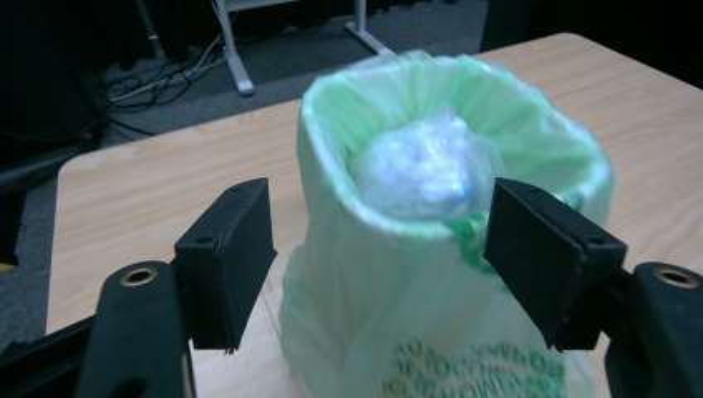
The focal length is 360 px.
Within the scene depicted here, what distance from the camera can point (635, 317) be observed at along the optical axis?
6.1cm

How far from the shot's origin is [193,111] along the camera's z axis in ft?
5.254

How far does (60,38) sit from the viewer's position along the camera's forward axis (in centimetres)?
118.9

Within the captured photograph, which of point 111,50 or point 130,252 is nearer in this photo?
point 130,252

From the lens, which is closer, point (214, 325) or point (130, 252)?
point (214, 325)

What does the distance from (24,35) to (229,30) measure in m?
0.877

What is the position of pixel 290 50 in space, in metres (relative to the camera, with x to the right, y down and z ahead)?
(-0.330, -0.829, 2.008)

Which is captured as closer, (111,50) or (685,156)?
(685,156)

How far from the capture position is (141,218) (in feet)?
1.100

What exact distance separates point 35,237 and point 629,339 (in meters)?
1.536

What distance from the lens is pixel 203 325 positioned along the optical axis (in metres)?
0.074

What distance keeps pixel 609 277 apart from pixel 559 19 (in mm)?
1575

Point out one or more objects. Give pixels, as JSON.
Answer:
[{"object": "bag", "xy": [430, 274]}]

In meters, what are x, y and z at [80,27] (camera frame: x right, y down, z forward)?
(-1.203, -0.764, 1.589)

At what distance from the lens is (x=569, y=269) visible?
70mm

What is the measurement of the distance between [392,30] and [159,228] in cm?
210.7

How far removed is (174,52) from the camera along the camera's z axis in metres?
1.882

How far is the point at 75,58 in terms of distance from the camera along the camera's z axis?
1.308 metres
